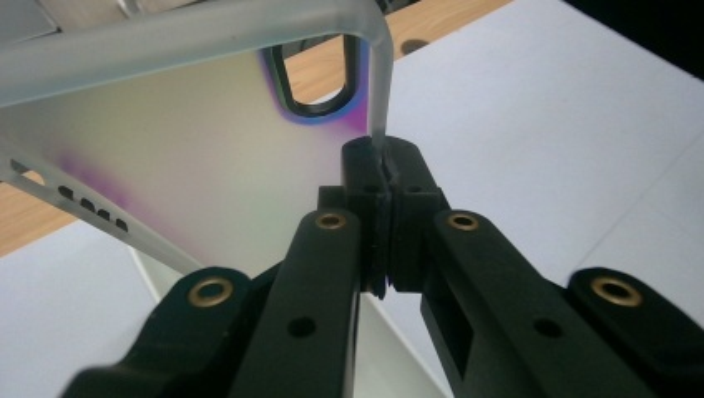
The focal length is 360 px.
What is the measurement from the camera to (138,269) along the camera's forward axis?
0.288m

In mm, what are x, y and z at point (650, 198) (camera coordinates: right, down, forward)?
(304, -1, 365)

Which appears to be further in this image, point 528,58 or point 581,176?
point 528,58

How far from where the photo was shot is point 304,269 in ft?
0.219

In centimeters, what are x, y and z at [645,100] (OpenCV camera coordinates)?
(36.2, -12.3, 44.2)

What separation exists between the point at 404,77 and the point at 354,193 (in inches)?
14.69

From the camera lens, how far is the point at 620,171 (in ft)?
1.247

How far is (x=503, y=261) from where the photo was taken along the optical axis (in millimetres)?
68

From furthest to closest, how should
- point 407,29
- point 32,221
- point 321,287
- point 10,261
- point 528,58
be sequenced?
point 407,29 → point 528,58 → point 32,221 → point 10,261 → point 321,287

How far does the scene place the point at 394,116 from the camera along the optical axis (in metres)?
0.394

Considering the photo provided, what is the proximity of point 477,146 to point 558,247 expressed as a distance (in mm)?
127

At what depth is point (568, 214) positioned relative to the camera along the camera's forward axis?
0.347 m

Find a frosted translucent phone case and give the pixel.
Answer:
(206, 158)

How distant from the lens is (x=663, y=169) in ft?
1.266

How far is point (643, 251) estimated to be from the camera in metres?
0.333

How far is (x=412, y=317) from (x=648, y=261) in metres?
0.231

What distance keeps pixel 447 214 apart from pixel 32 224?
36.8 centimetres

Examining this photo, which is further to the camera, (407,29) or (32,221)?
(407,29)
